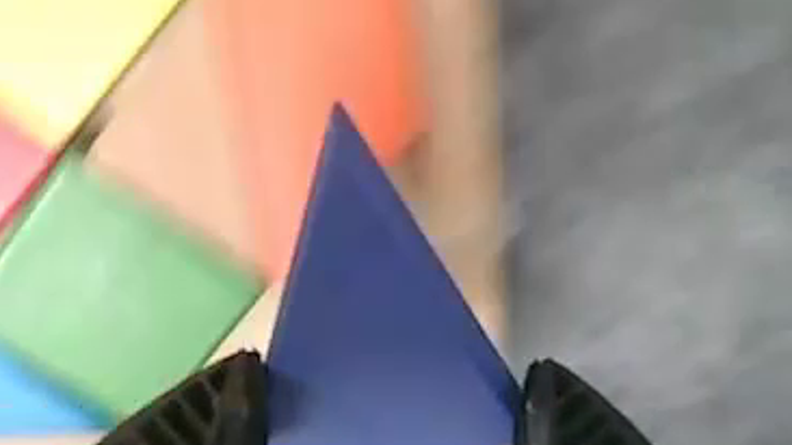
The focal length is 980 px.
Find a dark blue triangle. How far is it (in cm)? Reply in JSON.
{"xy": [390, 392], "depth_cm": 12.2}
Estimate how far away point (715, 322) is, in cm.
16.2
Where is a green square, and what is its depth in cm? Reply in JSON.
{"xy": [107, 294], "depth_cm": 15.2}
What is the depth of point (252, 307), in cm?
15.2
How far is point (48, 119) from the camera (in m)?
0.142
